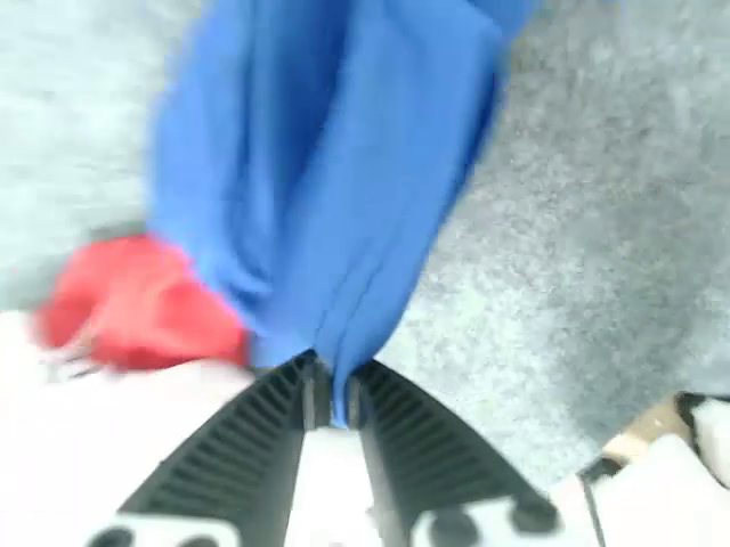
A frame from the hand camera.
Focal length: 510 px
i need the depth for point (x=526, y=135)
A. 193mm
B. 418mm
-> A. 193mm
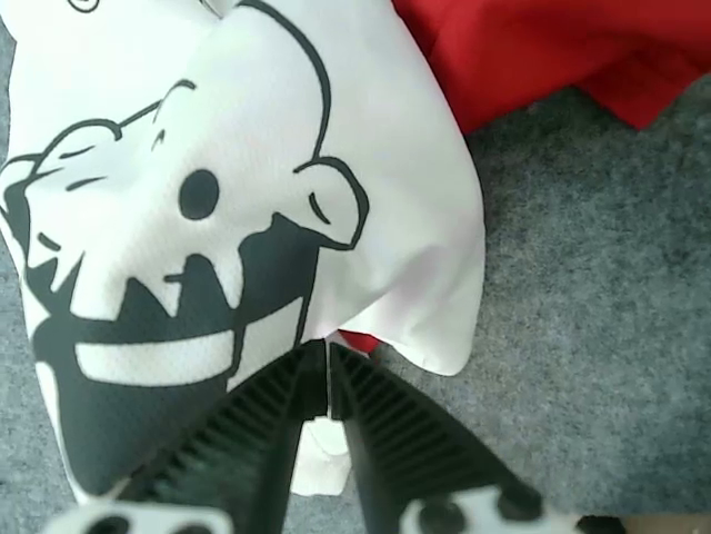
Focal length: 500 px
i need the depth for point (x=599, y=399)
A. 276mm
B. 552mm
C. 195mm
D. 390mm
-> C. 195mm
